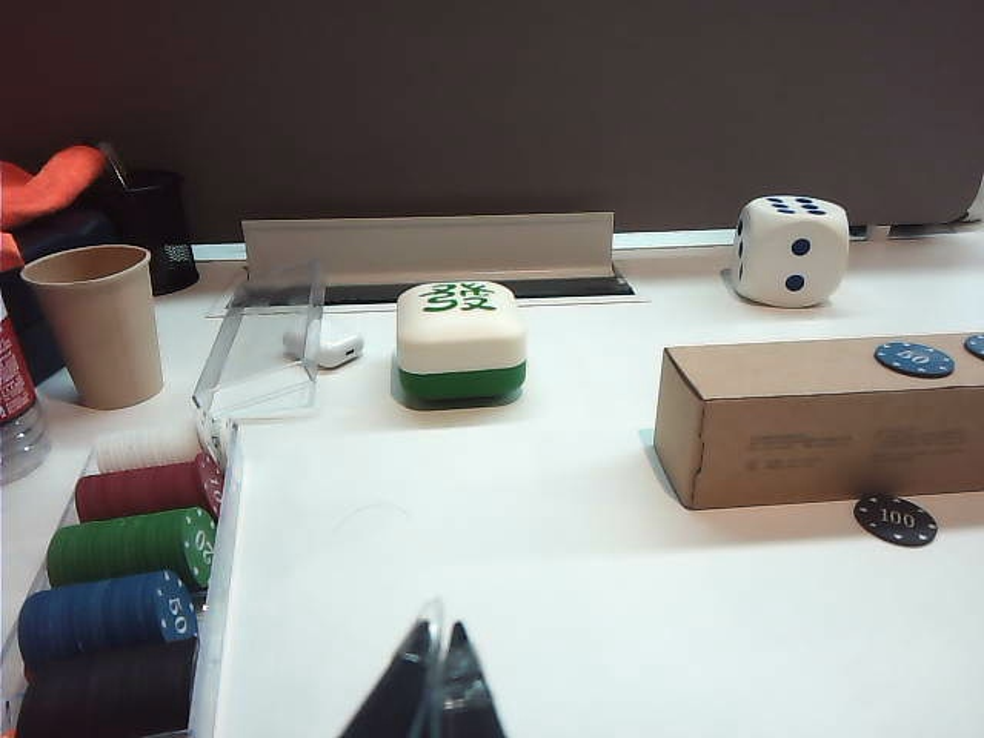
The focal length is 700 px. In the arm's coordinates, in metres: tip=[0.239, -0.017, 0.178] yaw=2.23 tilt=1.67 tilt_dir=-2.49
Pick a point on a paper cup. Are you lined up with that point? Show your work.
Paper cup: at (96, 325)
Going straight down, the gripper lands: below the picture
Gap right in the picture ~ -0.256 m
Gap up in the picture ~ 0.349 m
Picture right, in the arm's axes = (cos(yaw), sin(yaw)) = (cos(2.23), sin(2.23)) = (-0.612, 0.790)
Picture up, in the arm's axes = (-sin(yaw), cos(yaw)) = (-0.790, -0.612)
Move = gap right * picture right + gap up * picture up = -0.256 * (-0.612, 0.790) + 0.349 * (-0.790, -0.612) = (-0.119, -0.416) m
Goal = tip + move = (0.239, -0.017) + (-0.119, -0.416) = (0.120, -0.433) m
Length of the move = sqrt((-0.119)**2 + (-0.416)**2) = 0.433 m
Lined up (within 0.02 m)? 0.433 >= 0.02, so no
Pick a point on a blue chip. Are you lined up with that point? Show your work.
Blue chip: at (912, 359)
Going straight down, the gripper lands: below the picture
Gap right in the picture ~ 0.225 m
Gap up in the picture ~ 0.279 m
Picture right, in the arm's axes = (cos(yaw), sin(yaw)) = (cos(2.23), sin(2.23)) = (-0.612, 0.790)
Picture up, in the arm's axes = (-sin(yaw), cos(yaw)) = (-0.790, -0.612)
Move = gap right * picture right + gap up * picture up = 0.225 * (-0.612, 0.790) + 0.279 * (-0.790, -0.612) = (-0.358, 0.007) m
Goal = tip + move = (0.239, -0.017) + (-0.358, 0.007) = (-0.119, -0.010) m
Length of the move = sqrt((-0.358)**2 + 0.007**2) = 0.358 m
Lined up (within 0.02 m)? 0.358 >= 0.02, so no
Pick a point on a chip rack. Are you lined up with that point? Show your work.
Chip rack: at (131, 606)
Going straight down, the gripper lands: below the picture
Gap right in the picture ~ -0.137 m
Gap up in the picture ~ 0.134 m
Picture right, in the arm's axes = (cos(yaw), sin(yaw)) = (cos(2.23), sin(2.23)) = (-0.612, 0.790)
Picture up, in the arm's axes = (-sin(yaw), cos(yaw)) = (-0.790, -0.612)
Move = gap right * picture right + gap up * picture up = -0.137 * (-0.612, 0.790) + 0.134 * (-0.790, -0.612) = (-0.022, -0.190) m
Goal = tip + move = (0.239, -0.017) + (-0.022, -0.190) = (0.217, -0.207) m
Length of the move = sqrt((-0.022)**2 + (-0.190)**2) = 0.191 m
Lined up (within 0.02 m)? 0.191 >= 0.02, so no
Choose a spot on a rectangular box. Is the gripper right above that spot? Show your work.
Rectangular box: at (814, 432)
Going straight down, the gripper lands: below the picture
Gap right in the picture ~ 0.163 m
Gap up in the picture ~ 0.248 m
Picture right, in the arm's axes = (cos(yaw), sin(yaw)) = (cos(2.23), sin(2.23)) = (-0.612, 0.790)
Picture up, in the arm's axes = (-sin(yaw), cos(yaw)) = (-0.790, -0.612)
Move = gap right * picture right + gap up * picture up = 0.163 * (-0.612, 0.790) + 0.248 * (-0.790, -0.612) = (-0.296, -0.023) m
Goal = tip + move = (0.239, -0.017) + (-0.296, -0.023) = (-0.057, -0.040) m
Length of the move = sqrt((-0.296)**2 + (-0.023)**2) = 0.297 m
Lined up (within 0.02 m)? 0.297 >= 0.02, so no
